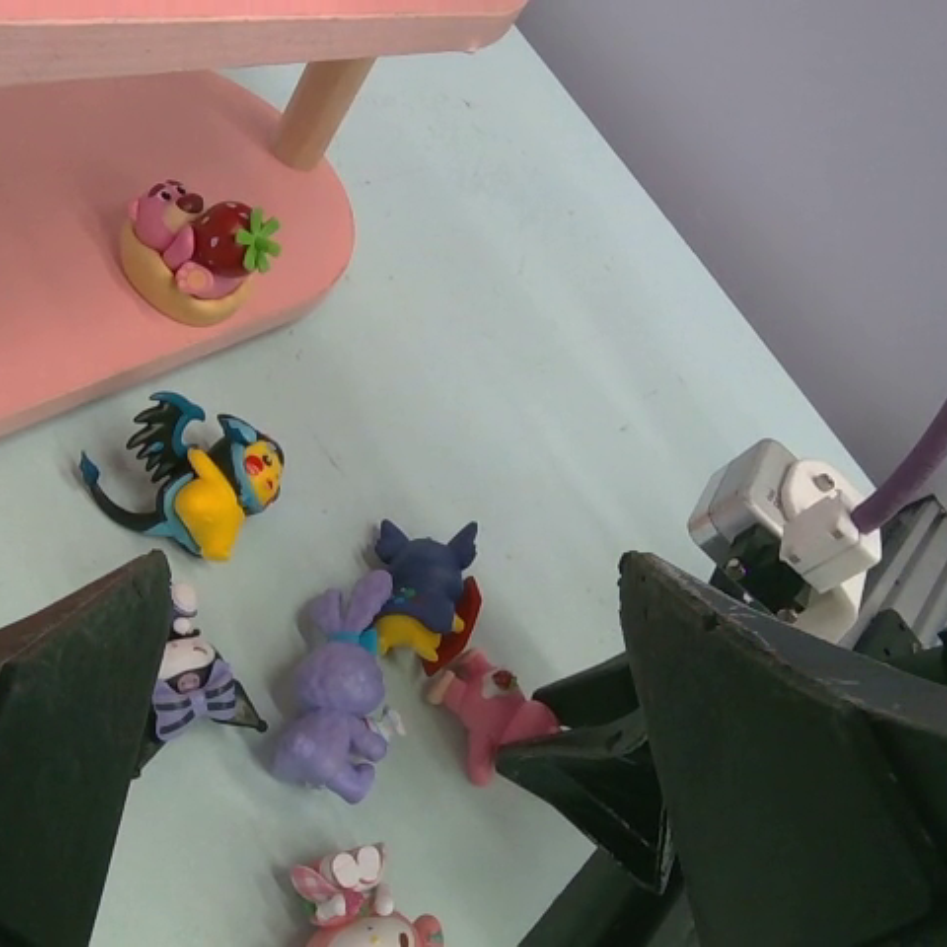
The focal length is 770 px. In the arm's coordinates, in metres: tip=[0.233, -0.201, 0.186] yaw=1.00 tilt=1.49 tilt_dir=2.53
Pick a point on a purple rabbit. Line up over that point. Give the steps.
Purple rabbit: at (338, 675)
Spot straight below the gripper: (160, 770)
Gap right in the image ≈ 0.052 m
Gap up in the image ≈ 0.033 m
Image right, in the arm's axes = (cos(yaw), sin(yaw)) = (cos(1.00), sin(1.00)) = (0.540, 0.841)
Image up, in the arm's axes = (-sin(yaw), cos(yaw)) = (-0.841, 0.540)
Move = gap right · image right + gap up · image up = 0.052 · (0.540, 0.841) + 0.033 · (-0.841, 0.540) = (0.000, 0.062) m
Goal = tip + move = (0.233, -0.201) + (0.000, 0.062) = (0.233, -0.139) m
Length of the move = √(0.000² + 0.062²) = 0.062 m
Lined up already (within 0.02 m)? 0.062 ≥ 0.02, so no
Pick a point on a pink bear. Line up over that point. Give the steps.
Pink bear: at (482, 691)
Spot straight below the gripper: (160, 770)
Gap right in the image ≈ 0.128 m
Gap up in the image ≈ 0.044 m
Image right, in the arm's axes = (cos(yaw), sin(yaw)) = (cos(1.00), sin(1.00)) = (0.540, 0.841)
Image up, in the arm's axes = (-sin(yaw), cos(yaw)) = (-0.841, 0.540)
Move = gap right · image right + gap up · image up = 0.128 · (0.540, 0.841) + 0.044 · (-0.841, 0.540) = (0.032, 0.131) m
Goal = tip + move = (0.233, -0.201) + (0.032, 0.131) = (0.265, -0.070) m
Length of the move = √(0.032² + 0.131²) = 0.135 m
Lined up already (within 0.02 m)? 0.135 ≥ 0.02, so no
